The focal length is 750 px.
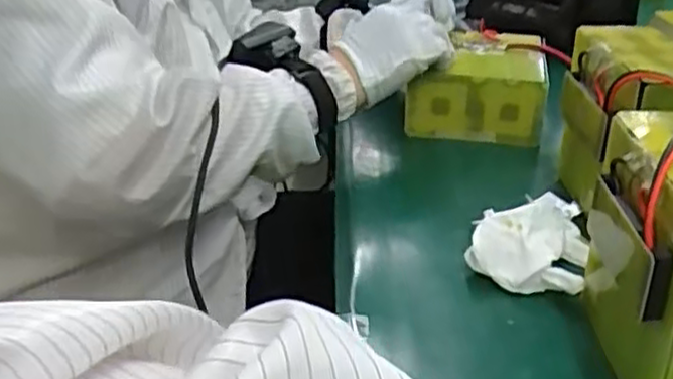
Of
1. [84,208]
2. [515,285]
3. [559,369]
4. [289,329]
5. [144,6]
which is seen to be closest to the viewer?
[289,329]

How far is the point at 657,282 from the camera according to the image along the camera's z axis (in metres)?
0.374

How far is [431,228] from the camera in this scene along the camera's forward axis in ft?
2.136

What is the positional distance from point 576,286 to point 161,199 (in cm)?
31.3

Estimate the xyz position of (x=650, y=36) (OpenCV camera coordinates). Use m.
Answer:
(0.265, -0.130, 0.601)

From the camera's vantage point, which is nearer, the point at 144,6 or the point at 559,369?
the point at 559,369

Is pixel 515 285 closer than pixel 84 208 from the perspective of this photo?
Yes

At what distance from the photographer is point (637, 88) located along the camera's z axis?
527 millimetres

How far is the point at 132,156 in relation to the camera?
559 mm

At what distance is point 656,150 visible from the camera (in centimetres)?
40.5

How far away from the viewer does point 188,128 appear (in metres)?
0.572

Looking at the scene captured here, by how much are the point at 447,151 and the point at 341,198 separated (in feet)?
0.603

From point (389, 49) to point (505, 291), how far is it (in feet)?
1.132

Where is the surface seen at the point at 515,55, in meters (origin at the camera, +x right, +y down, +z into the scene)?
(0.201, -0.150, 0.822)

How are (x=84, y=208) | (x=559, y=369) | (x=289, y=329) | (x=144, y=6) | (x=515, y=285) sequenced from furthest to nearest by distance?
(x=144, y=6), (x=84, y=208), (x=515, y=285), (x=559, y=369), (x=289, y=329)

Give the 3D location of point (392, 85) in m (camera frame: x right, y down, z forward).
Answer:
(0.057, -0.104, 0.749)

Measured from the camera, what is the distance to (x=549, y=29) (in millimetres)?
1035

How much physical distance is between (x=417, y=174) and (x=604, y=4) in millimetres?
574

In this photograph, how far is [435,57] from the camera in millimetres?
730

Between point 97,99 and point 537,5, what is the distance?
696 mm

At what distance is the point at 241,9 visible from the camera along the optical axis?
42.13 inches

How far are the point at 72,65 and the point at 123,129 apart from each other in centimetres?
5.6
